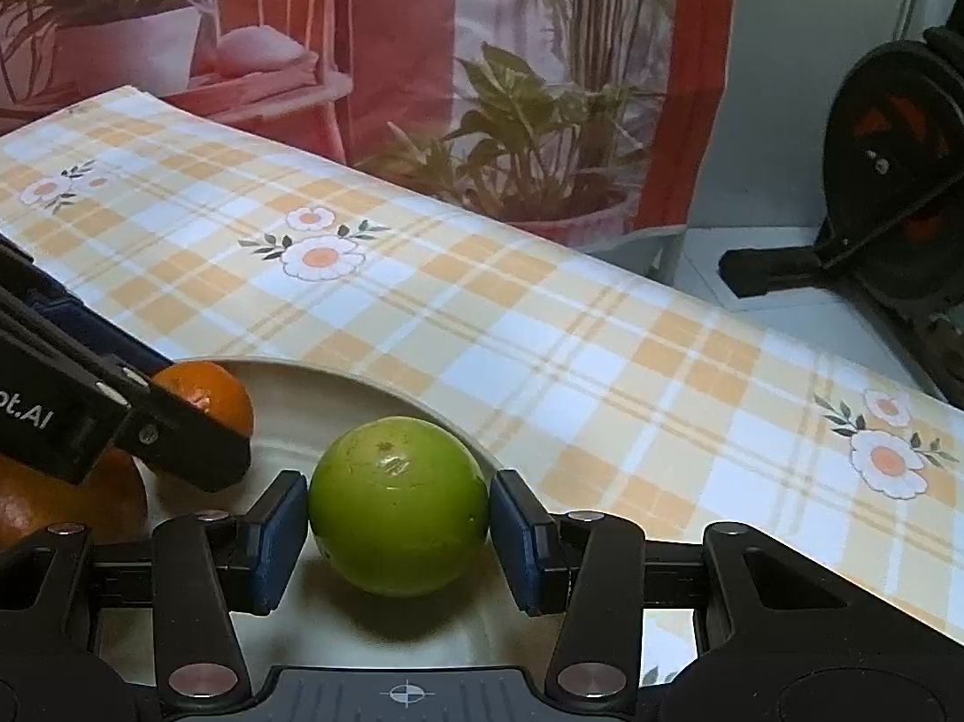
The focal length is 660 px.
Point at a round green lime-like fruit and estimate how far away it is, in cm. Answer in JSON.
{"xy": [397, 502], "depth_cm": 12.8}
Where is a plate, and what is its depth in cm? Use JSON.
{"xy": [328, 621], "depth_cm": 16.6}
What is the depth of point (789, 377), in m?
0.246
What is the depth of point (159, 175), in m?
0.391
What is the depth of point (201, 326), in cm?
27.2
